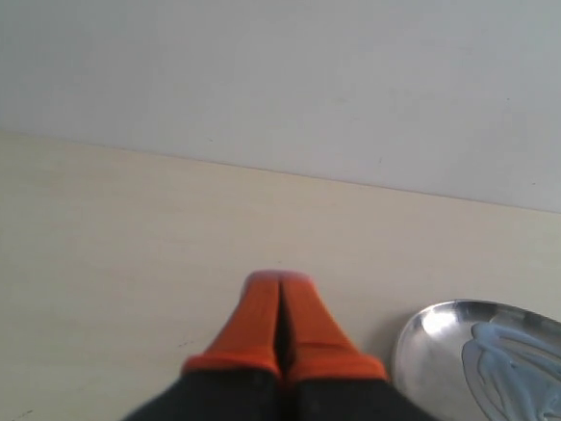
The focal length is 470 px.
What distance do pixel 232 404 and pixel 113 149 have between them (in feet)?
2.141

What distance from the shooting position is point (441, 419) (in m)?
0.365

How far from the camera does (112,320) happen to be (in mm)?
392

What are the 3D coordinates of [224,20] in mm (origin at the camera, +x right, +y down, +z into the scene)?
(-71, -240, 589)

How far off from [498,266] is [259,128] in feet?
1.168

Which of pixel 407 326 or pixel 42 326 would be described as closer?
pixel 42 326

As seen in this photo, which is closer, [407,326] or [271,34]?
[407,326]

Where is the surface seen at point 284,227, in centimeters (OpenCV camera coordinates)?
(0.5, 2.1, 56.6)

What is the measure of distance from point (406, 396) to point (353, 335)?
0.068m

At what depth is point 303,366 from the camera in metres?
0.080

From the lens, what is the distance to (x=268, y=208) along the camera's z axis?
602 mm

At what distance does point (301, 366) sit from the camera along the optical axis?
0.081m

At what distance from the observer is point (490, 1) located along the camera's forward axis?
59.2cm

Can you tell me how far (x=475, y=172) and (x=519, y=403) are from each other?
15.85 inches

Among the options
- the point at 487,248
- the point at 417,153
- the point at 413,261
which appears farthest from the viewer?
the point at 417,153

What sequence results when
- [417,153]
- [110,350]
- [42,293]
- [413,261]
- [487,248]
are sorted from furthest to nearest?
1. [417,153]
2. [487,248]
3. [413,261]
4. [42,293]
5. [110,350]

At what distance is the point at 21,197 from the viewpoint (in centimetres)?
52.4

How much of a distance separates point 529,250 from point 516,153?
15.7cm

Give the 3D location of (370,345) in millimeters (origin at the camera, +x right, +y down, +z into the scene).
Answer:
(79, 117, 421)

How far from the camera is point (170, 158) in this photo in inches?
26.60

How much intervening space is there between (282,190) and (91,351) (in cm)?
34.8

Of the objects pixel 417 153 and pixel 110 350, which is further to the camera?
pixel 417 153

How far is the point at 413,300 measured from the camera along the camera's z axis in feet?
1.603
